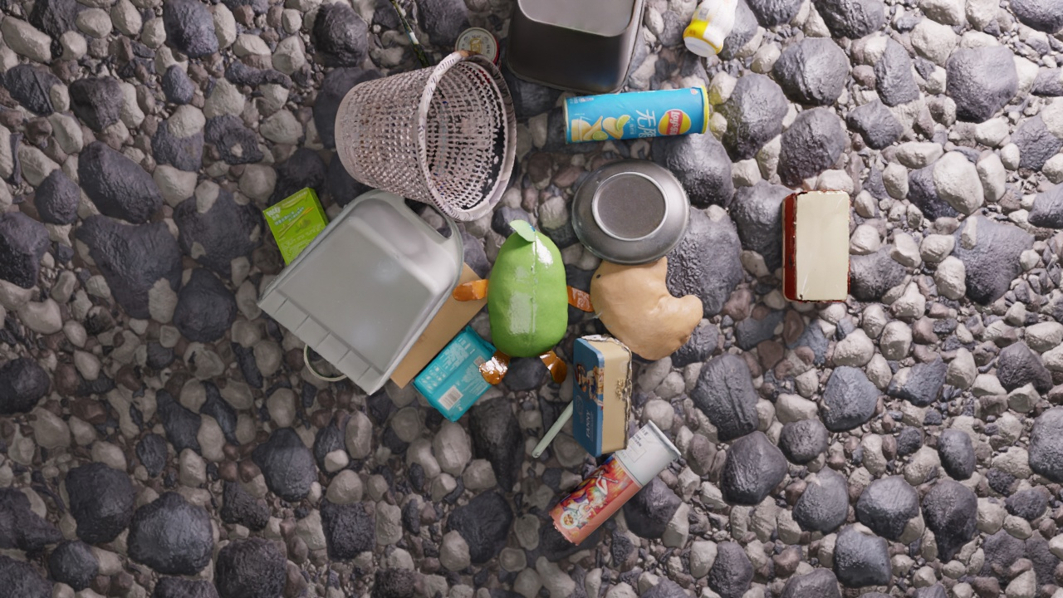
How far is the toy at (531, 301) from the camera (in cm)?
115.0
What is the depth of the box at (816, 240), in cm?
114.5
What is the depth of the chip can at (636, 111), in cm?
114.1
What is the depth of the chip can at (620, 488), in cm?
117.3
